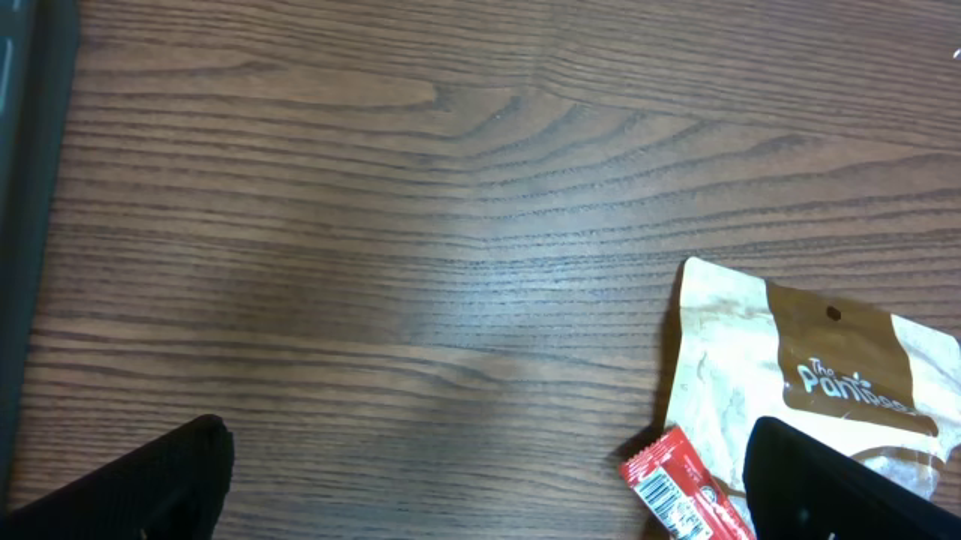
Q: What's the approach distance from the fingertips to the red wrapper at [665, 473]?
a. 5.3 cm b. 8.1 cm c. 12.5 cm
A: b. 8.1 cm
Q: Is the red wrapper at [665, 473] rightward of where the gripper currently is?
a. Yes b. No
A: a. Yes
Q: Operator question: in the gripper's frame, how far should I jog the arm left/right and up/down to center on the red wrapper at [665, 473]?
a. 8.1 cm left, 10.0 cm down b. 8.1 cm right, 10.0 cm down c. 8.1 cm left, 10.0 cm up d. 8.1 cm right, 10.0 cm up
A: b. 8.1 cm right, 10.0 cm down
